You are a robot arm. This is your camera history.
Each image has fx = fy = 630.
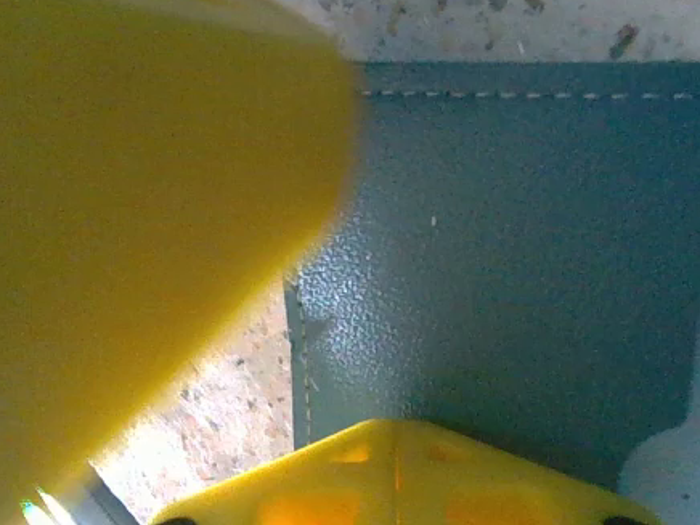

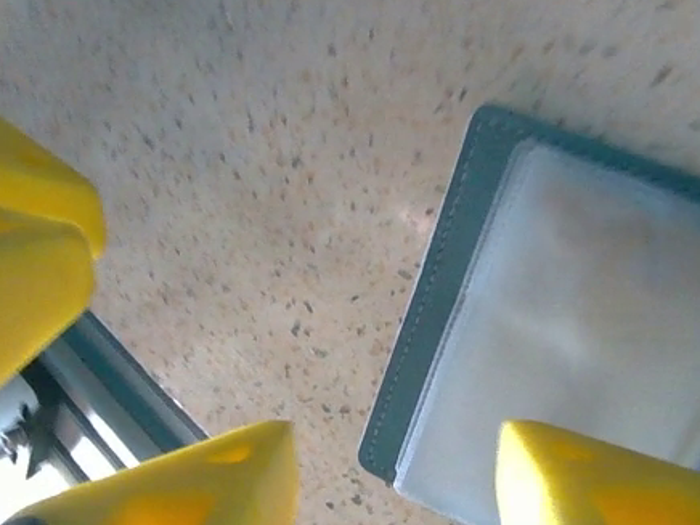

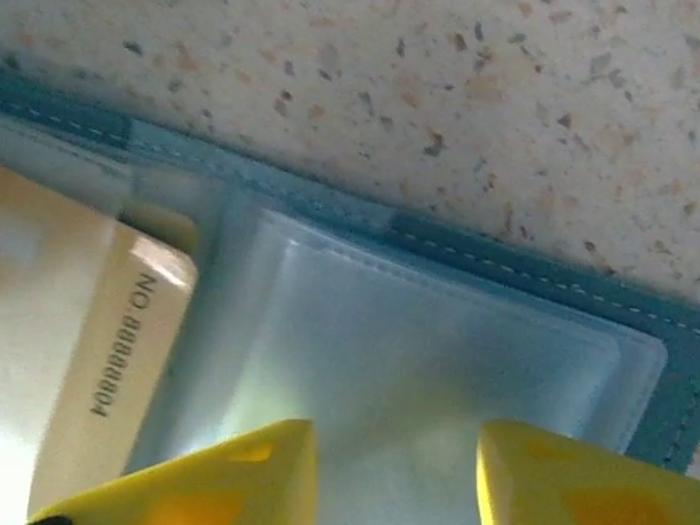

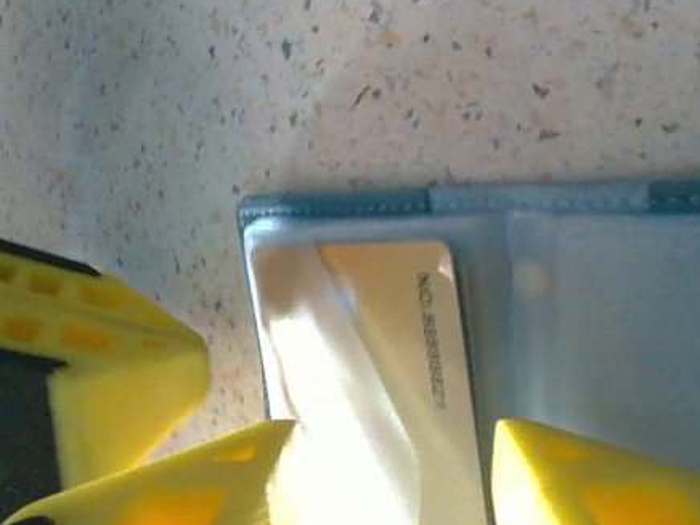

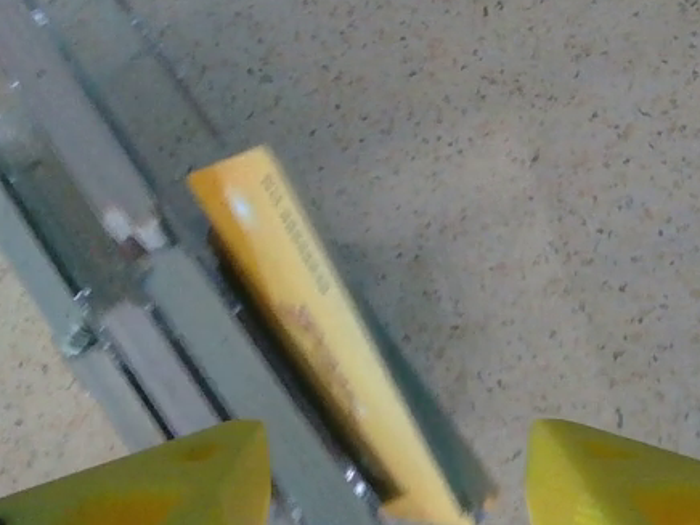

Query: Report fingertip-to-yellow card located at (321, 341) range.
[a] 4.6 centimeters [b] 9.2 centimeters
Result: a
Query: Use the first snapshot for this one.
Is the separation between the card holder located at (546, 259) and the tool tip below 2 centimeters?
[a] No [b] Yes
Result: a
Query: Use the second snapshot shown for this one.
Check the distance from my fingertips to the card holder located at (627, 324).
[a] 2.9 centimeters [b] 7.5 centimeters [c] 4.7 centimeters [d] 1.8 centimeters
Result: b
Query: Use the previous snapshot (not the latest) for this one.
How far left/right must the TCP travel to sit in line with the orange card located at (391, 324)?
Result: left 0.1 centimeters
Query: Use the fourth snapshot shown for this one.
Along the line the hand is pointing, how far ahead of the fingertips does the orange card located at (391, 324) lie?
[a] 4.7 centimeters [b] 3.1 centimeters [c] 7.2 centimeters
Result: b
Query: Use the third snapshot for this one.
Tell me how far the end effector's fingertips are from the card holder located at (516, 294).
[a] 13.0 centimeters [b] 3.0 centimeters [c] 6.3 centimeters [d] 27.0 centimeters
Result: b
